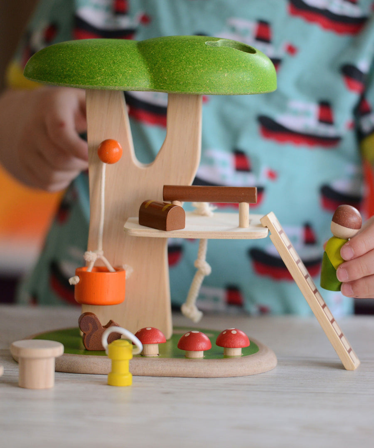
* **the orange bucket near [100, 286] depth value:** 55 cm
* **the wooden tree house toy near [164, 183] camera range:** 57 cm
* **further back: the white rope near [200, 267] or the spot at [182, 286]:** The spot at [182, 286]
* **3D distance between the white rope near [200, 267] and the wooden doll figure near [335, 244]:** 10 cm
